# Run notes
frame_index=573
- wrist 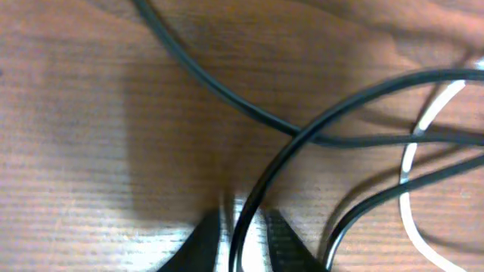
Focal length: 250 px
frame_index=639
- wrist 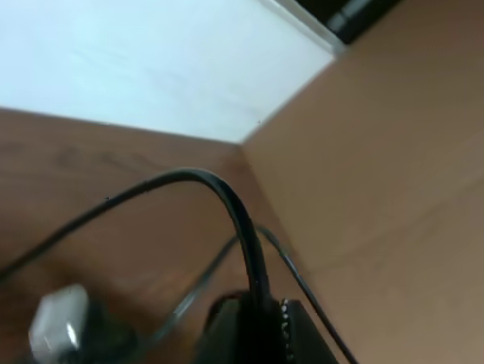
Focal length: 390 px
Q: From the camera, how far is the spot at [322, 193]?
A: 95.1 centimetres
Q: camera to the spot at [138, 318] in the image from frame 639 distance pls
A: 56.8 centimetres
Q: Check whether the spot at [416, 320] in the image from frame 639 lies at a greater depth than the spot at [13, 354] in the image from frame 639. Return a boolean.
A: True
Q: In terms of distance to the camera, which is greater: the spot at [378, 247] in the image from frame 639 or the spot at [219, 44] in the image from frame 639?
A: The spot at [378, 247] in the image from frame 639
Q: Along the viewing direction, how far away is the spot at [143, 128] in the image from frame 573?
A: 8.6 centimetres
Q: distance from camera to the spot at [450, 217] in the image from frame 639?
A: 78.4 centimetres
